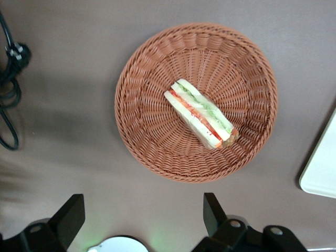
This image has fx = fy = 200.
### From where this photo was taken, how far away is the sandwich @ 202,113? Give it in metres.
About 0.33 metres.

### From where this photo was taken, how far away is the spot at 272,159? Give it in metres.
About 0.46 metres.

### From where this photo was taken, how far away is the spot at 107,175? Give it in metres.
About 0.48 metres.

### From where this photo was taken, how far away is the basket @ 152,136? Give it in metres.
About 0.43 metres.

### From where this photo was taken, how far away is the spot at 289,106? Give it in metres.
About 0.42 metres.

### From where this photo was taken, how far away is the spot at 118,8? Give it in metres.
About 0.36 metres.

